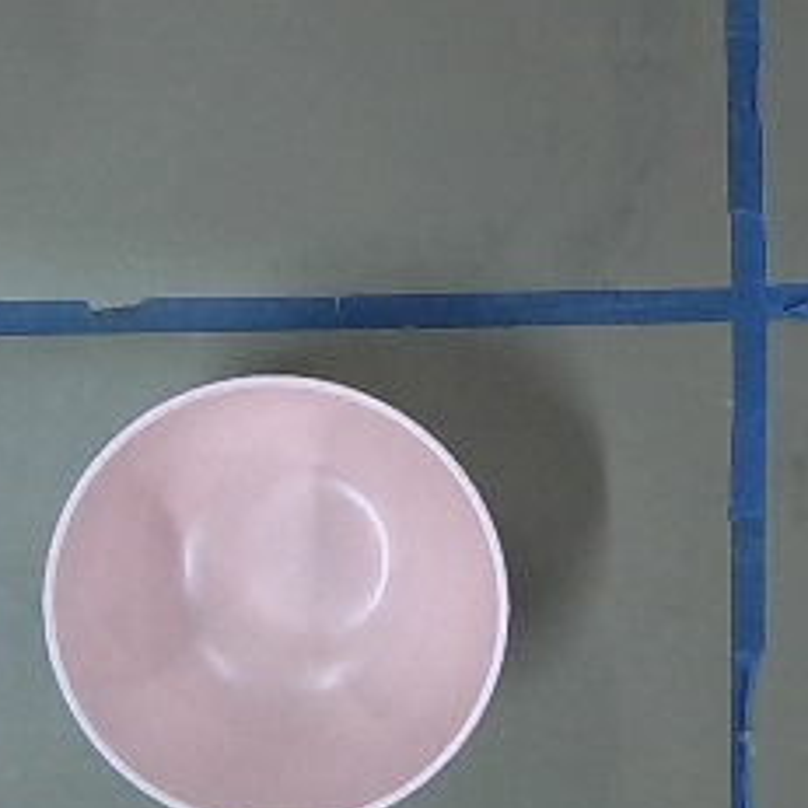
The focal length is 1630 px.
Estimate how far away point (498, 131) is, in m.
0.46
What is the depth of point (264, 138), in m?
0.46
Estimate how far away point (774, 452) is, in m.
0.46
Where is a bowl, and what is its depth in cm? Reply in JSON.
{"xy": [278, 599], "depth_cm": 46.5}
